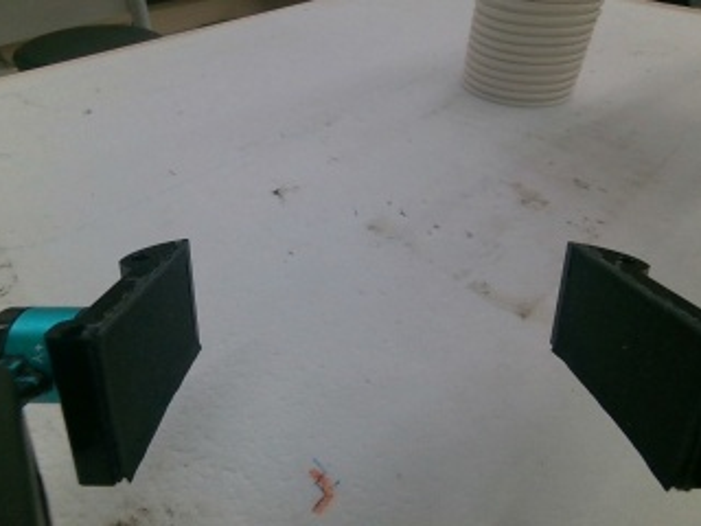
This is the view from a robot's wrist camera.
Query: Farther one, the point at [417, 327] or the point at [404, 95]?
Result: the point at [404, 95]
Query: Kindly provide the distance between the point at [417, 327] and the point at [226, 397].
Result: 7 cm
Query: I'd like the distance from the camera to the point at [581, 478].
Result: 13 cm
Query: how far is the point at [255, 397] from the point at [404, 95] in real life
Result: 24 cm
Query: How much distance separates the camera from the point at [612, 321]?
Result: 7 cm
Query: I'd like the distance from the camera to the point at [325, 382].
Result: 15 cm
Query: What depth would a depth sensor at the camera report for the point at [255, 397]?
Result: 14 cm
